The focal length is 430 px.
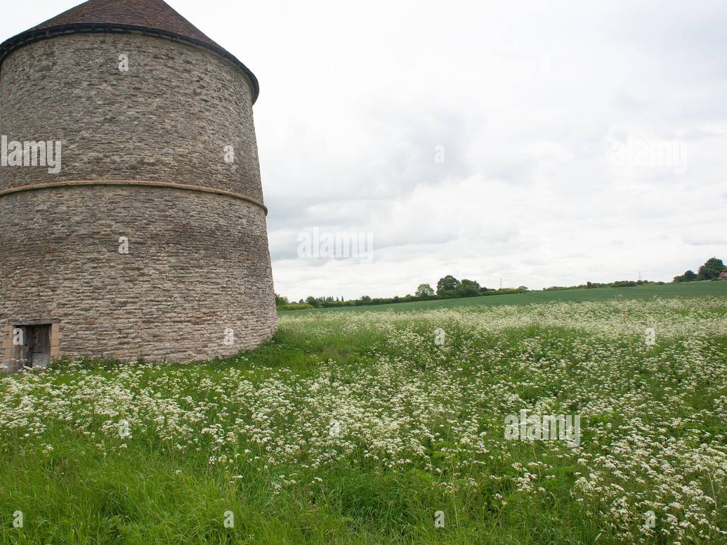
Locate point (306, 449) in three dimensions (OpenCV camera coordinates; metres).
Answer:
(-0.73, 2.24, 5.38)

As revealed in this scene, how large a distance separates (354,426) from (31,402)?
4.67 metres

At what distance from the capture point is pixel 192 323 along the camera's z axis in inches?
442

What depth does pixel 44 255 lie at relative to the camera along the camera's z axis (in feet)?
34.1

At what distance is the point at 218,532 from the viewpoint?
139 inches

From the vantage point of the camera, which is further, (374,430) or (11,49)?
(11,49)

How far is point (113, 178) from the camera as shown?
422 inches

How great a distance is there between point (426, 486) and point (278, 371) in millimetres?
6388

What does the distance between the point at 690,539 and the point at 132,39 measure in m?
14.4

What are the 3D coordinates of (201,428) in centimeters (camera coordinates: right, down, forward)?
(-238, 227, 614)

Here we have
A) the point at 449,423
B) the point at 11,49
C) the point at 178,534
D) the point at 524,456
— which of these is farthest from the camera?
the point at 11,49

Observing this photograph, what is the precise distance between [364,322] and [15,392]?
14198 mm

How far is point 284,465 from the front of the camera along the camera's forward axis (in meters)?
4.90

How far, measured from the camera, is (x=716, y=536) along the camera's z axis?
358cm

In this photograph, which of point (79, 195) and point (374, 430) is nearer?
point (374, 430)

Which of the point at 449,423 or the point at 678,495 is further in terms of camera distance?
the point at 449,423

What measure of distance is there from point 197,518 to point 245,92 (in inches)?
528

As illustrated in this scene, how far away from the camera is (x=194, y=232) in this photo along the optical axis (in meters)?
11.5

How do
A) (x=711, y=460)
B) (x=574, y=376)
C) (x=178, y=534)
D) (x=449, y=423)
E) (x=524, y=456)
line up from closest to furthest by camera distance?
(x=178, y=534)
(x=711, y=460)
(x=524, y=456)
(x=449, y=423)
(x=574, y=376)

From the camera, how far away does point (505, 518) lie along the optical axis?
13.4 ft

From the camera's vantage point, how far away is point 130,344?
10.4m

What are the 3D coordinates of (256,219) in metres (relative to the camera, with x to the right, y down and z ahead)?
(-3.46, -1.70, 13.76)

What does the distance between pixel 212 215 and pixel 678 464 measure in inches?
436
